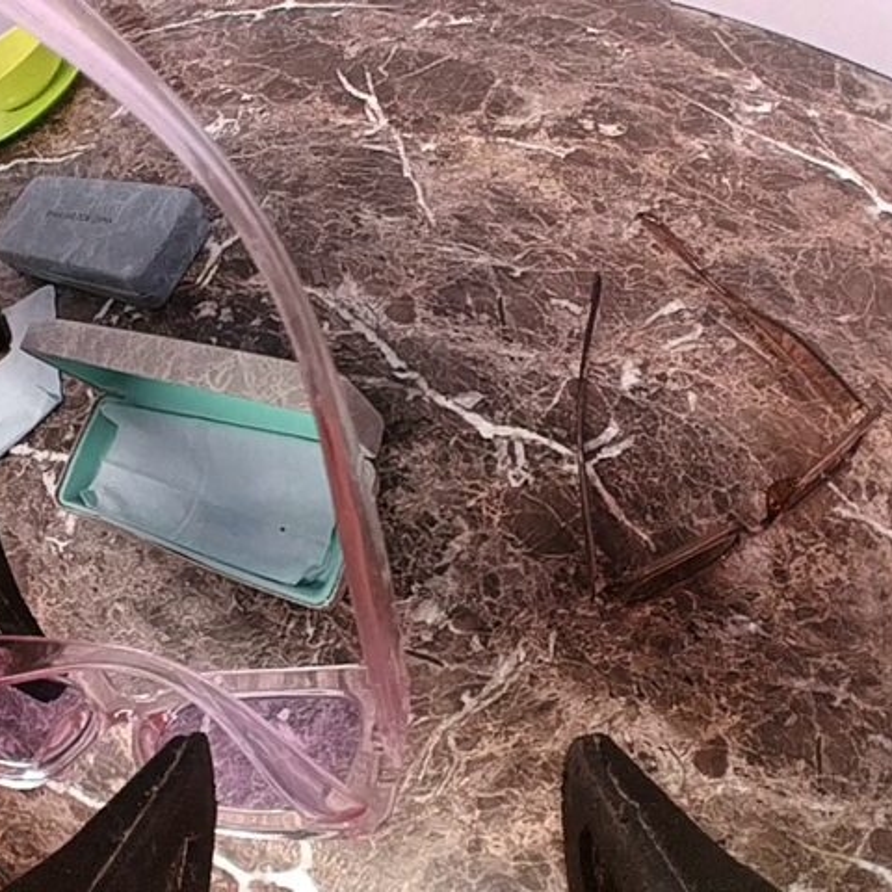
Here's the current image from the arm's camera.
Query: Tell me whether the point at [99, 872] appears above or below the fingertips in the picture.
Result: Below.
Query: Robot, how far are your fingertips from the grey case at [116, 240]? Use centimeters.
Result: 32.8
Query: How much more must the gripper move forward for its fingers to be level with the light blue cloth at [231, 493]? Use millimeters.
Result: 188
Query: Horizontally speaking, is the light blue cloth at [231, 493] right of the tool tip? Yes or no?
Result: No.
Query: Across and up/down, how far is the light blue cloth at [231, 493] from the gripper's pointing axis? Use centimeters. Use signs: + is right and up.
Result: -7.2, -5.6
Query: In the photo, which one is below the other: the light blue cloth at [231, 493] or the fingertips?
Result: The fingertips.
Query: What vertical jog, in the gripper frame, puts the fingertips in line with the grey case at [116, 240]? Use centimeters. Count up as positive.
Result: 5.2
